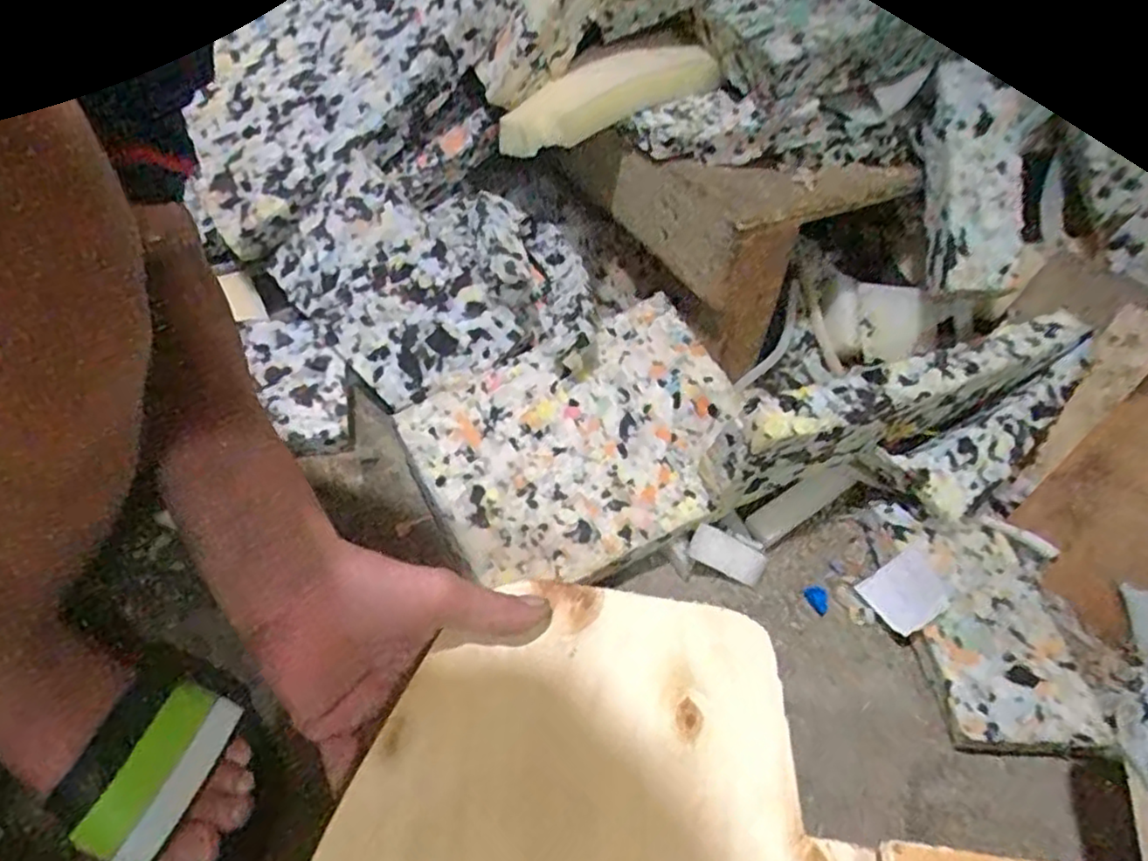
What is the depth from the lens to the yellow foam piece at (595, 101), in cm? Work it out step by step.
Edges: (499, 142), (710, 54)
Physical size parallel to the image plane ≈ 21.9 cm
Size in the image = √((710 − 499)² + (142 − 54)²) = 229 px
Focal length ≈ 700 px
Depth = focal length × physical size / size in the image = 700 × 21.9 / 229 = 66.9 cm
